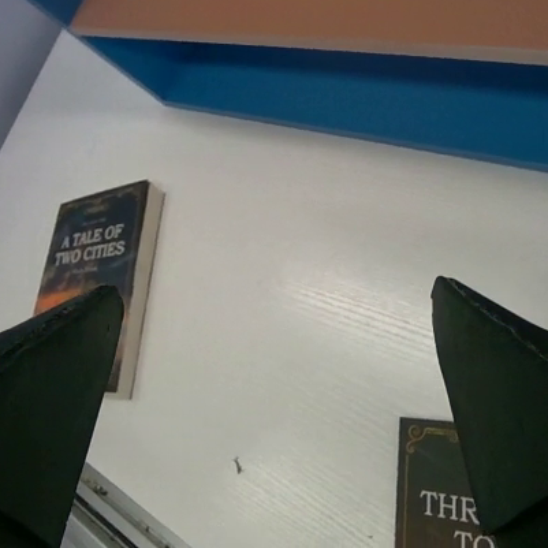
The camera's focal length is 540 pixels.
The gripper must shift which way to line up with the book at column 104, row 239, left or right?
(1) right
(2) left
2
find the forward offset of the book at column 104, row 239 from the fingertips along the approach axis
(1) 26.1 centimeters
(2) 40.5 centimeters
1
